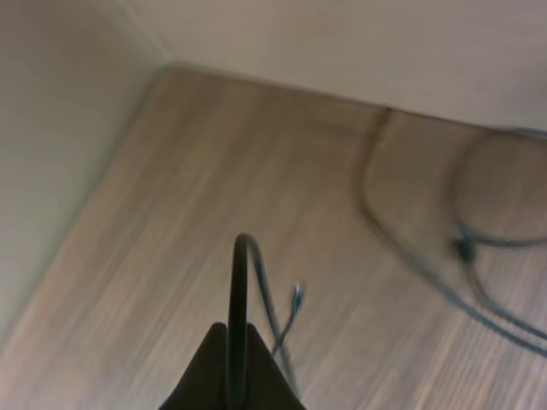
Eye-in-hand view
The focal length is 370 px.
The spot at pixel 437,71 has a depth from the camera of 33.9 cm.
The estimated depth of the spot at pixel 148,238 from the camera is 48.0 cm.
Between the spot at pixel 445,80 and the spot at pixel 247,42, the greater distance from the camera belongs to the spot at pixel 247,42.
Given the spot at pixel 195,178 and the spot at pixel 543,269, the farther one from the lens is the spot at pixel 195,178.
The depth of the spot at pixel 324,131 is 44.1 cm.
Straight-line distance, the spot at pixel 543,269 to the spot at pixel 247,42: 36.6 cm.
